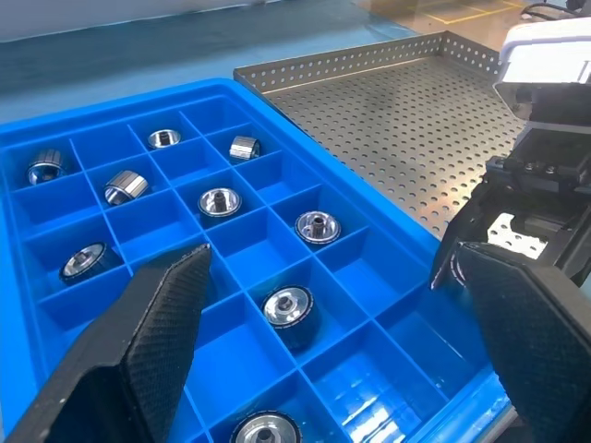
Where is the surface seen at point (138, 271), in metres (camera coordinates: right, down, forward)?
(-0.035, 0.011, 0.080)

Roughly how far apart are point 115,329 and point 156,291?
11 millimetres

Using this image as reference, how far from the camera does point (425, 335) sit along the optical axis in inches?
9.16

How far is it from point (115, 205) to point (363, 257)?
199 millimetres

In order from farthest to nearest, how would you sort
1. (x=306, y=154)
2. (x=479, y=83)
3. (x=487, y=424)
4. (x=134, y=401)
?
(x=479, y=83), (x=306, y=154), (x=487, y=424), (x=134, y=401)

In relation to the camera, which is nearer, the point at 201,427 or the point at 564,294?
the point at 564,294

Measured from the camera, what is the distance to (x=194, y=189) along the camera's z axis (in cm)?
28.8

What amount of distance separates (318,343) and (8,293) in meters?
0.172

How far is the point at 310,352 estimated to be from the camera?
221mm

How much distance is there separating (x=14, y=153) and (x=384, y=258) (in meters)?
0.305

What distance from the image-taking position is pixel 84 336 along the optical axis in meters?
0.064

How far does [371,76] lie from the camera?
1.770 ft

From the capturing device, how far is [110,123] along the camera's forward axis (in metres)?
0.327

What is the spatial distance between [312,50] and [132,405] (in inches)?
24.63

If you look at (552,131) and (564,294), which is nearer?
(564,294)

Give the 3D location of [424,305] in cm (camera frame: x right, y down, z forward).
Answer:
(8.5, 5.5, 23.7)

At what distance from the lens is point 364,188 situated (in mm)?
263

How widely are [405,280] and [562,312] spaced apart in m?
0.182

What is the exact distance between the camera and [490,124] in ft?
1.494

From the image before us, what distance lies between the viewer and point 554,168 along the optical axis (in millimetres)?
165

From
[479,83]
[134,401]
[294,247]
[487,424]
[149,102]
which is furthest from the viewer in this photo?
[479,83]

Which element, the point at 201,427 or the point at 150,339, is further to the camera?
the point at 201,427

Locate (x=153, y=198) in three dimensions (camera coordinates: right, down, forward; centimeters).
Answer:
(-10.8, -1.8, 27.0)
